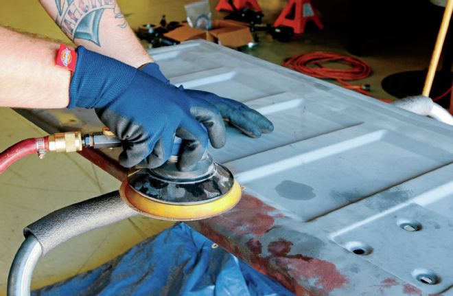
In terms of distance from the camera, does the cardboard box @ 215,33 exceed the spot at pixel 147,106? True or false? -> true
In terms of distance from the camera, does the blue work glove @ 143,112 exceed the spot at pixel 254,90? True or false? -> false
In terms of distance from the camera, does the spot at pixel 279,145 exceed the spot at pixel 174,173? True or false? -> true
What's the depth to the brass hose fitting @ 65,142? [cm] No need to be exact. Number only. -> 106
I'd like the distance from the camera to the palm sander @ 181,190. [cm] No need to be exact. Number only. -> 104
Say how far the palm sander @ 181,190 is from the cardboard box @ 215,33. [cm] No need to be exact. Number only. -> 228
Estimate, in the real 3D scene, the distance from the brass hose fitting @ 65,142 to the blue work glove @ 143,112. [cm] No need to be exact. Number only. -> 11
